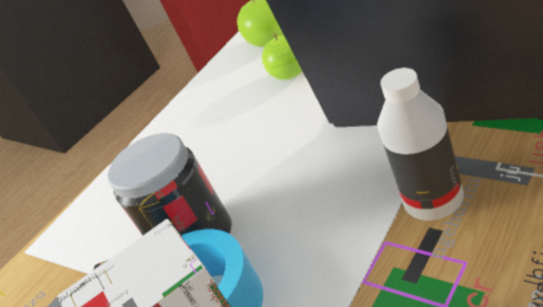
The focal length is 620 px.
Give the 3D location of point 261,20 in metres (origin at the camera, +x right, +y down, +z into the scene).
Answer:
(-0.014, -0.190, 0.877)

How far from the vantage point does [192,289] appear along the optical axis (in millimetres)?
403

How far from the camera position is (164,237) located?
437 mm

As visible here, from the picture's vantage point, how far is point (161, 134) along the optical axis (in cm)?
61.1

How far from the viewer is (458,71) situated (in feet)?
1.919

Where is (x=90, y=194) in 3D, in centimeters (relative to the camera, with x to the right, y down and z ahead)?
(-22.2, 5.0, 79.4)

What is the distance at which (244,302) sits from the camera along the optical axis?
0.535 meters

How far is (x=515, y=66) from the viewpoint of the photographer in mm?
558

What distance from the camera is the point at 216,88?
0.885 m

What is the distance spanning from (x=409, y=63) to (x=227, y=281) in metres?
0.269

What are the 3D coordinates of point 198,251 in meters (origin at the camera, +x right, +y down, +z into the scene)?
(-0.067, 0.091, 0.588)

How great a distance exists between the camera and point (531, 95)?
0.580m

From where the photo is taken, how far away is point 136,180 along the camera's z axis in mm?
566
